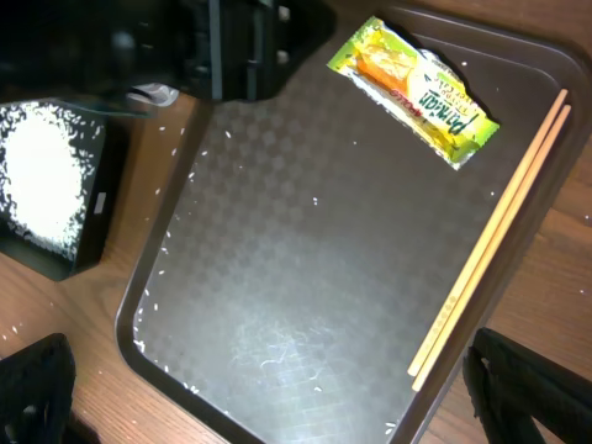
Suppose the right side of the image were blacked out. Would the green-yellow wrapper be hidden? yes
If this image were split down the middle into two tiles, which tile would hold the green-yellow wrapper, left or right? right
